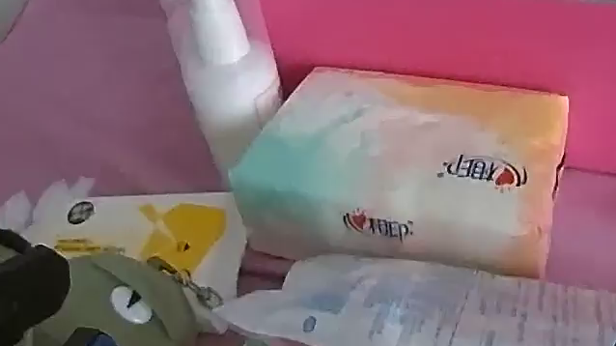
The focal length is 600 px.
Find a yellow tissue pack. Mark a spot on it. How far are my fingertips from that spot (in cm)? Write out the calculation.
Where the fingertips would meet: at (372, 324), depth ≈ 12.9 cm
Yellow tissue pack: at (371, 164), depth ≈ 22.4 cm
Ahead = object depth - fingertip depth = 22.4 - 12.9 = 9.5 cm
Right of the fingertips ≈ 0.0 cm
Down from the fingertips ≈ -3.5 cm
Straight-line distance = sqrt(ahead^2 + right^2 + down^2) = sqrt(9.5^2 + 0.0^2 + (-3.5)^2) = 10.1 cm
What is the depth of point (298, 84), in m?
0.30
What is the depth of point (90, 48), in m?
0.47
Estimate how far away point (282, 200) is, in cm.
23.0
